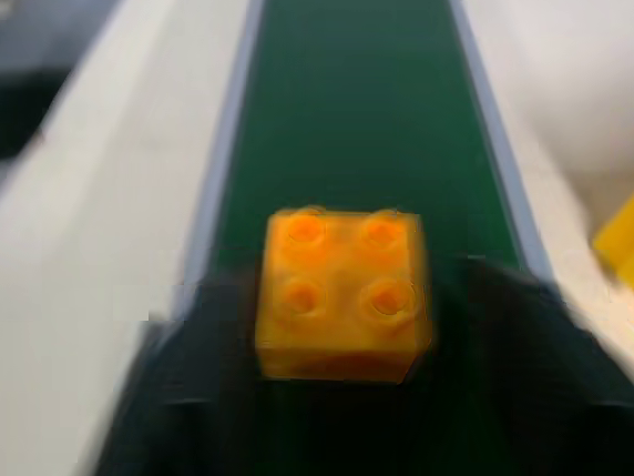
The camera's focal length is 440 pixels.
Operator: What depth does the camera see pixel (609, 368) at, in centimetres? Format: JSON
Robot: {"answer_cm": 6.5}
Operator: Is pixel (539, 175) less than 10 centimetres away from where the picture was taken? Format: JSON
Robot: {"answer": false}
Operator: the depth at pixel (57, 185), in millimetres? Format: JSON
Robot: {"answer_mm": 213}
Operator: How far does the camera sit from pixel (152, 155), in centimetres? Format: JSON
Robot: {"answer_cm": 22.5}
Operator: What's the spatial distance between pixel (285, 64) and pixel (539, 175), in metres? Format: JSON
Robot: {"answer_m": 0.145}
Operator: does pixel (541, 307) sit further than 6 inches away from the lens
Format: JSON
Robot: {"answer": false}
